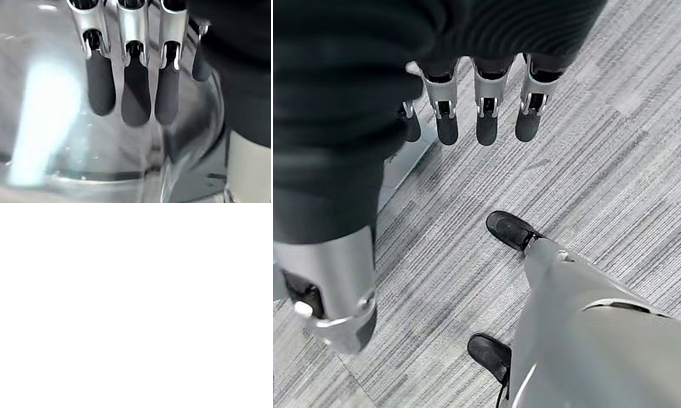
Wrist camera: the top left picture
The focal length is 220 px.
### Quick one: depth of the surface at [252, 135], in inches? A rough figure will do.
3 inches

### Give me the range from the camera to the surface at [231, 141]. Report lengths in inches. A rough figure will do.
3 inches

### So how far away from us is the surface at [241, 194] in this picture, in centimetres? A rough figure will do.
8 centimetres

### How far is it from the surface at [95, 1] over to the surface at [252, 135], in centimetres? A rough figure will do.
10 centimetres

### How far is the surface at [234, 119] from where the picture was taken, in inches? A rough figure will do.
3 inches

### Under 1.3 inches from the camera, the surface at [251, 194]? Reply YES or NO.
NO

